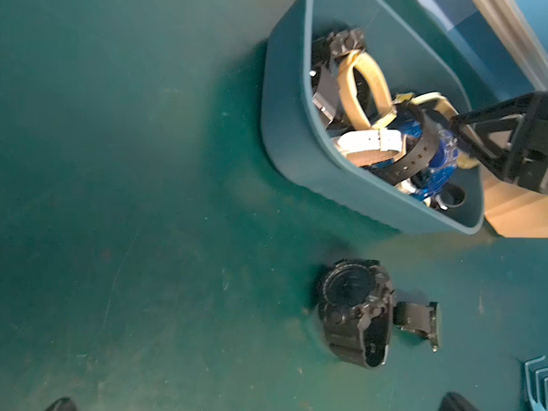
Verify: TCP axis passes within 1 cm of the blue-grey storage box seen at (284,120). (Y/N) N
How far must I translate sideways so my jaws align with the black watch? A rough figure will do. 6 cm to the right
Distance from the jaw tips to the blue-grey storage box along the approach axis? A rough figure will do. 17 cm
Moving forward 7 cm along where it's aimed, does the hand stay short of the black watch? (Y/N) Y
